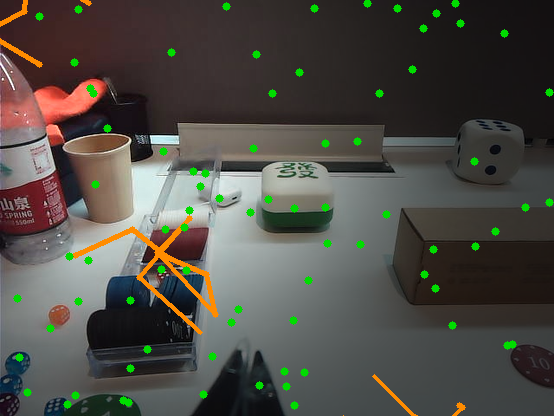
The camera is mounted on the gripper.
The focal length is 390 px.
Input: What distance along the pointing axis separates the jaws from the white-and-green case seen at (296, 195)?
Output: About 33.4 centimeters
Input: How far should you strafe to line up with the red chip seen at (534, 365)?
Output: Right: 19.7 centimeters
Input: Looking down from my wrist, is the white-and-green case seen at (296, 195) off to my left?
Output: No
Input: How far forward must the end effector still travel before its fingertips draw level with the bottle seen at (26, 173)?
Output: About 27.2 centimeters
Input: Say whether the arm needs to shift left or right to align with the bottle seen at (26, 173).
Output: Left
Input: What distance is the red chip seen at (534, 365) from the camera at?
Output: About 29.8 centimeters
